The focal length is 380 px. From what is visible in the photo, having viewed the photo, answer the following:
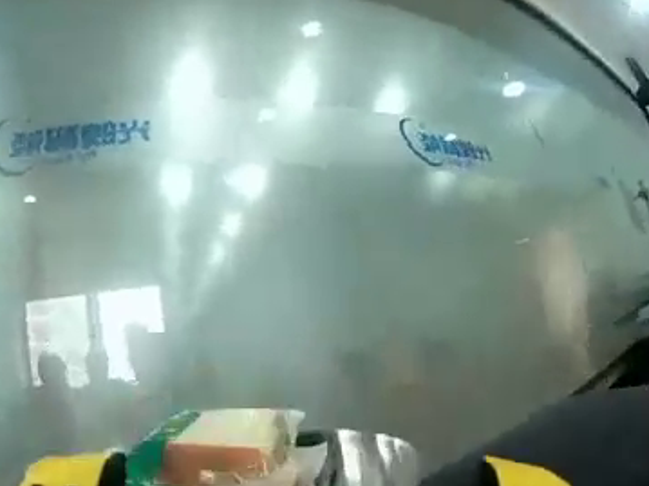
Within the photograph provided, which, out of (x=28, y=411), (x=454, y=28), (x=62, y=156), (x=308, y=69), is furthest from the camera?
(x=454, y=28)

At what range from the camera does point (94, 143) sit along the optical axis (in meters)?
0.408

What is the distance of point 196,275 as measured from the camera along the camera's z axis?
414 mm

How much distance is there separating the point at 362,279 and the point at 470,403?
27.1cm

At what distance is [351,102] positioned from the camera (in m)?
0.614

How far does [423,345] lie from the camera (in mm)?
521

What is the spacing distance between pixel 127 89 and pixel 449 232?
1.763ft

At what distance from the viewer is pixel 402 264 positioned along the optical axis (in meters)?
0.546

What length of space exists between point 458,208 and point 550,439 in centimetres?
41.3

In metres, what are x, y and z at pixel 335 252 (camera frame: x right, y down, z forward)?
(0.014, 0.012, 0.503)

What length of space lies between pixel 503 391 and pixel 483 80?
74.9 cm

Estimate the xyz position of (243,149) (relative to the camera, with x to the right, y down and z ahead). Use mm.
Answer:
(-106, -128, 494)

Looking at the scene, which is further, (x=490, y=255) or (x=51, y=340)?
(x=490, y=255)

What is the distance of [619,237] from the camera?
3.431ft

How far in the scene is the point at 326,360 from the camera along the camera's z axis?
449mm

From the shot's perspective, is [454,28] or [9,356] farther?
[454,28]

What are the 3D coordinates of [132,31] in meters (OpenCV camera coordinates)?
(-0.290, -0.352, 0.488)

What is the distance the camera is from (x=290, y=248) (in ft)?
1.560

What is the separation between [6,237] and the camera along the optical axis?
12.86 inches

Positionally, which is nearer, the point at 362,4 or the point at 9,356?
the point at 9,356

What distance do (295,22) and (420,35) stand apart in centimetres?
34.7

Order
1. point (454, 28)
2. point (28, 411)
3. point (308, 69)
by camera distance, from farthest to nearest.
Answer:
point (454, 28) → point (308, 69) → point (28, 411)

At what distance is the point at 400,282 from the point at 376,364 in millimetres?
122
